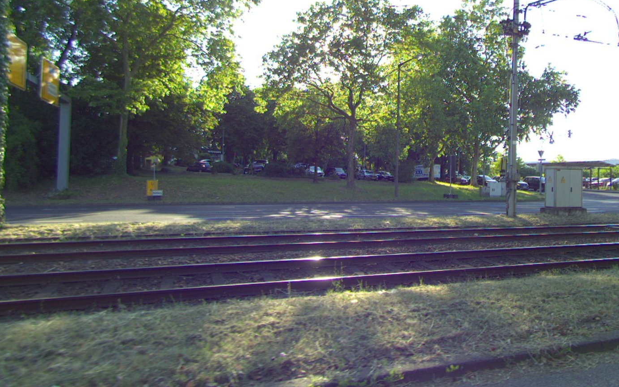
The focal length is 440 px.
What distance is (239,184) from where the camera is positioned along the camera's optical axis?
32.5 meters

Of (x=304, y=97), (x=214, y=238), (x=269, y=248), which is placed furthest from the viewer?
(x=304, y=97)

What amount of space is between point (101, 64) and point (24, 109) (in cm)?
941

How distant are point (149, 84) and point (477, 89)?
32.1 m

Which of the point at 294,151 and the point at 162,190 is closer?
the point at 162,190

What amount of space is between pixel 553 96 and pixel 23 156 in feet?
144

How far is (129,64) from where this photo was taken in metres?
36.2

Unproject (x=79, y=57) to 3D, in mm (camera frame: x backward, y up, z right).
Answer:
(-36804, 10453, -18237)

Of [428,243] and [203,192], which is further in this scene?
[203,192]

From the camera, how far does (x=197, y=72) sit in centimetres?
3458

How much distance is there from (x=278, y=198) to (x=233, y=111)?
40.1 m

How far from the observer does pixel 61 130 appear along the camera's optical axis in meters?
27.5

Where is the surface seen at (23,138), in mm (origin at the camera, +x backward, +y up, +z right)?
(-27721, 3173, -16741)

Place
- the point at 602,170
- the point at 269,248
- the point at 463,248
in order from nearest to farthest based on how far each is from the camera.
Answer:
the point at 463,248, the point at 269,248, the point at 602,170

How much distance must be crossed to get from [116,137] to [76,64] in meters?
12.7

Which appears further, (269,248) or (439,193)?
(439,193)

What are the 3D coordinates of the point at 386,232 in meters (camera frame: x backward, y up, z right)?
(-11.56, -0.99, 2.07)

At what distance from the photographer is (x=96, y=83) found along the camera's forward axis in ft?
91.8

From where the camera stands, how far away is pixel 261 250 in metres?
9.13

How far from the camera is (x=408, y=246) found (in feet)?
30.3

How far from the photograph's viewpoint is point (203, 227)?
11.3 metres

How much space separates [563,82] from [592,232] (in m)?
37.0

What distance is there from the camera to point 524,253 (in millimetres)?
8633
